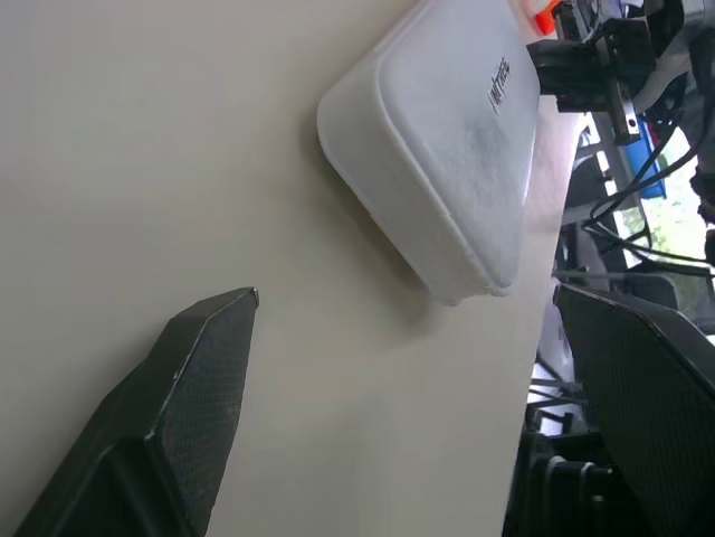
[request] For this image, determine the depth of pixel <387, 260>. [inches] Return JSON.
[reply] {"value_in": 5.6}
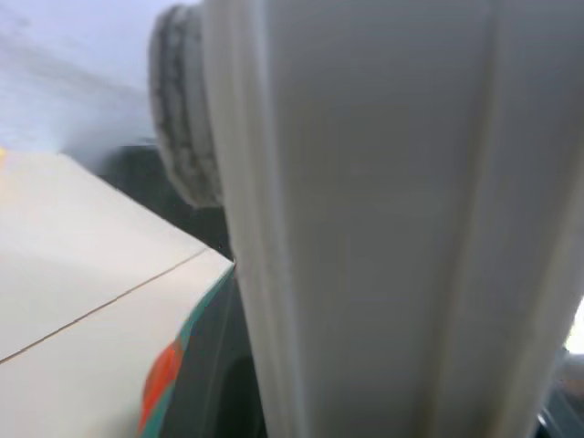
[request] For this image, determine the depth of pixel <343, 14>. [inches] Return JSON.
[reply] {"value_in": 1.5}
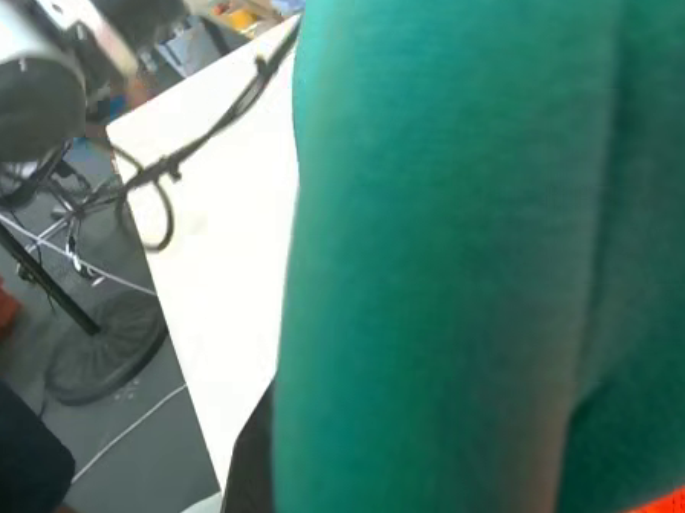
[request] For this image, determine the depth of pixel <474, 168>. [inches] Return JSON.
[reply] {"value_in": 2.1}
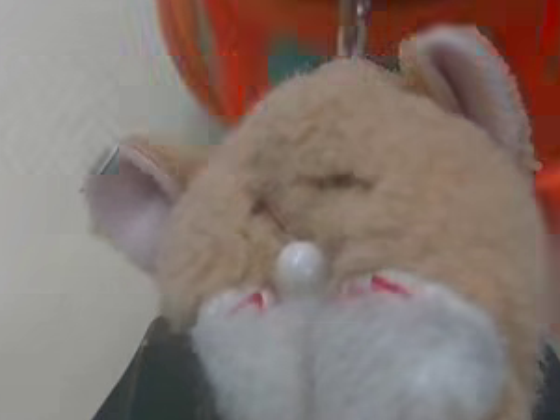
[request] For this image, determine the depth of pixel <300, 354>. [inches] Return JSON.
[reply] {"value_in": 2.6}
